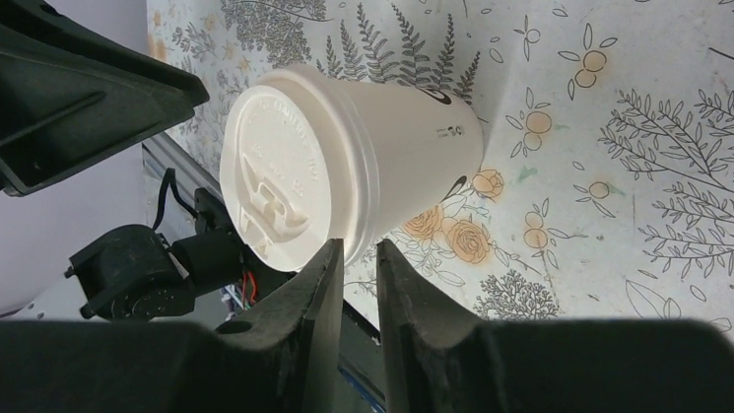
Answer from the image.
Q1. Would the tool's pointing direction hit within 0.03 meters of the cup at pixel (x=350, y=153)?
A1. Yes

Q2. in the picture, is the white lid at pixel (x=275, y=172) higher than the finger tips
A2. Yes

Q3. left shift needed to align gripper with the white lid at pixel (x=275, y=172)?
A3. Yes

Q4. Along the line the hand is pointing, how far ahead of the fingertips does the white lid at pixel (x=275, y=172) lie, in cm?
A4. 4.1 centimeters

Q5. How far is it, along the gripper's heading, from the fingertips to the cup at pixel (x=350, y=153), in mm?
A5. 29 millimeters

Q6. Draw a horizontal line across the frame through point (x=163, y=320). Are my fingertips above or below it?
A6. Above

